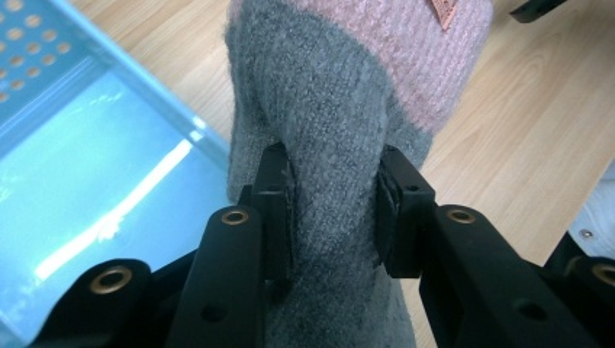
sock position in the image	<329, 131>
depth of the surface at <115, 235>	253 mm
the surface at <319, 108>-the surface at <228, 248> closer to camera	The surface at <228, 248>
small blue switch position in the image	No small blue switch in this image
